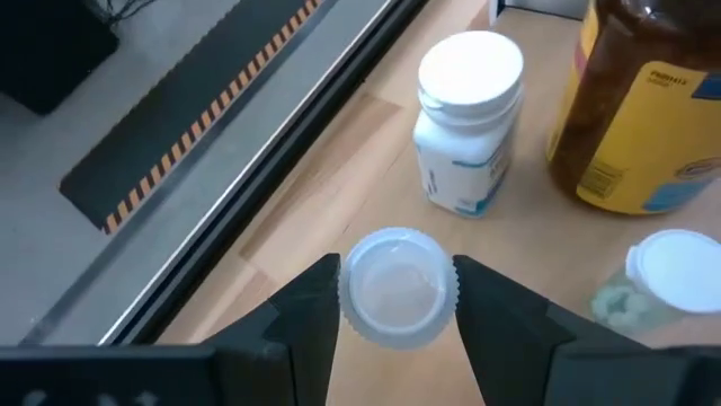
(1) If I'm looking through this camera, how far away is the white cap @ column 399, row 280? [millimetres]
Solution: 99
